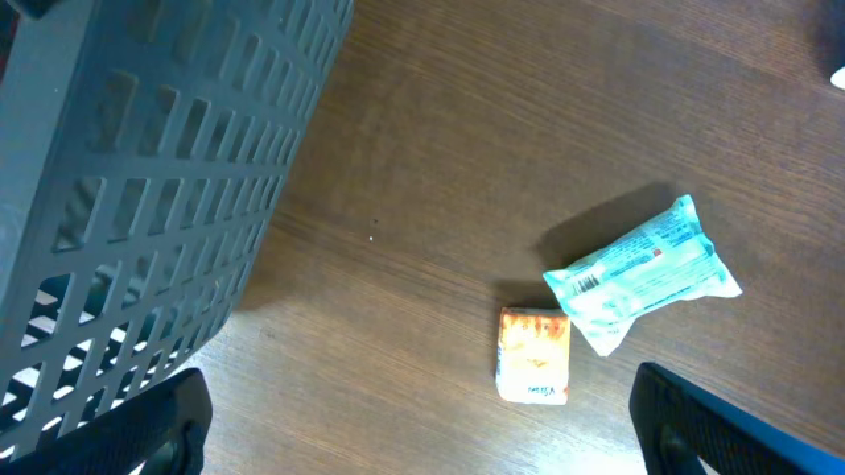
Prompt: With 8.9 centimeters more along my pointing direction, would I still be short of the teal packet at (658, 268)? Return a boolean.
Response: true

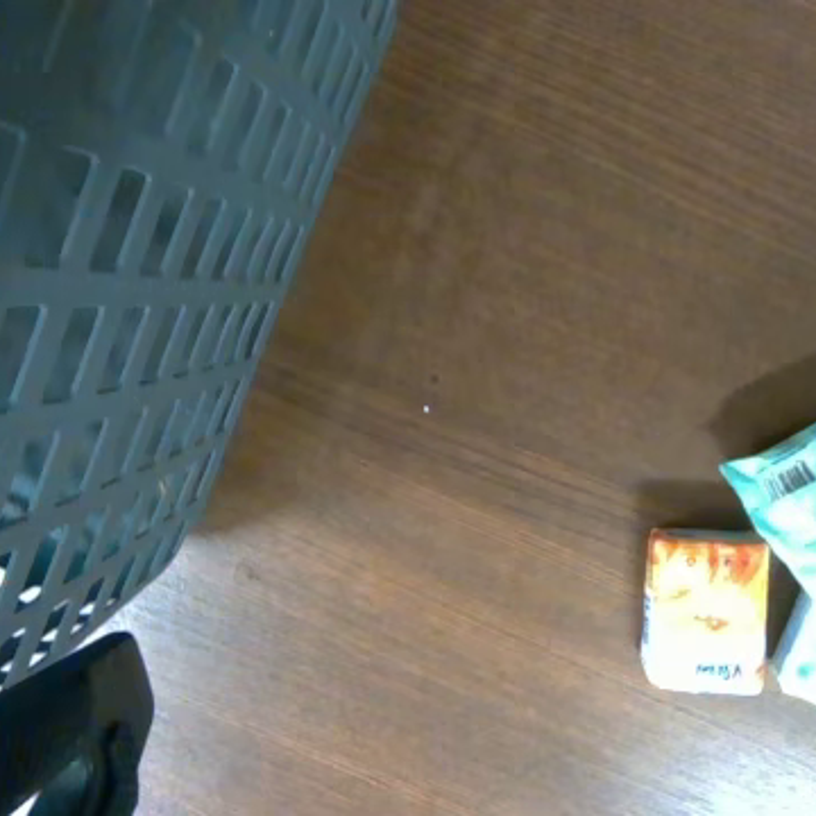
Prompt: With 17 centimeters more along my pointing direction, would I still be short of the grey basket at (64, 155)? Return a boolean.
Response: false

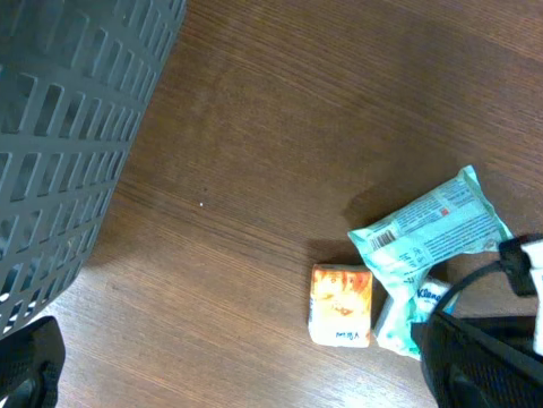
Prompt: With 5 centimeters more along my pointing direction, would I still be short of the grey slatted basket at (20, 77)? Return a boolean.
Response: true

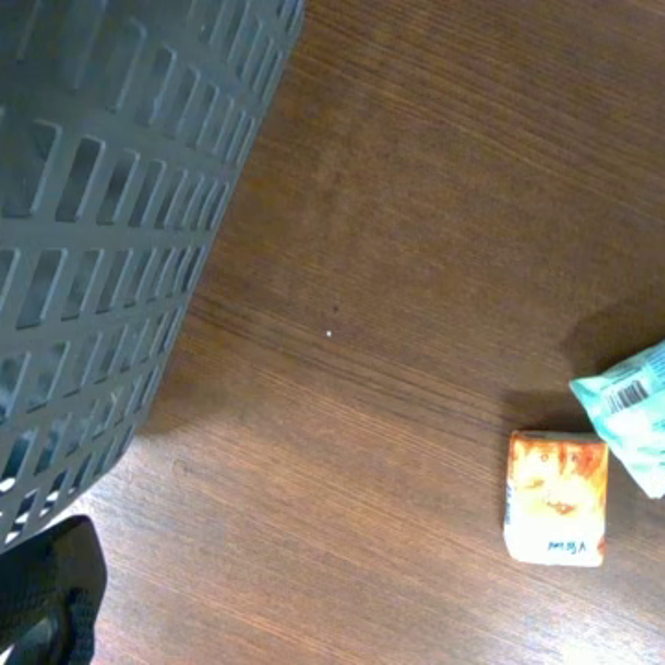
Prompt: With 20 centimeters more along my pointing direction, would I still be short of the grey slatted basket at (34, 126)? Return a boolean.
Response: false

